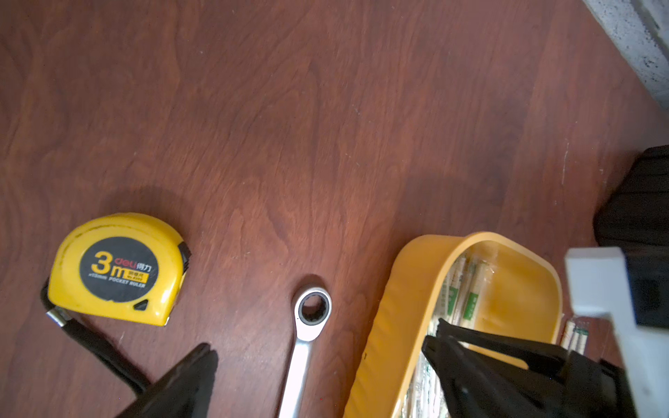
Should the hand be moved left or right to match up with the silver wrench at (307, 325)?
left
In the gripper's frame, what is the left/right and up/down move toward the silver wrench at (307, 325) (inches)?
0.7 in left / 2.7 in down
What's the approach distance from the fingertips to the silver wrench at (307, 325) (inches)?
2.5 in
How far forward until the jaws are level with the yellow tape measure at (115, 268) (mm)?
37 mm
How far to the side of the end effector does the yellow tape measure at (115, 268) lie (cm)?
11.5 cm left
